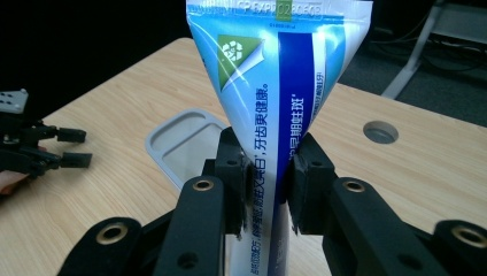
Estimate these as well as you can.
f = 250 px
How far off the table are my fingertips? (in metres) 0.207
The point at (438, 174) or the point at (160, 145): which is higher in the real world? point at (160, 145)
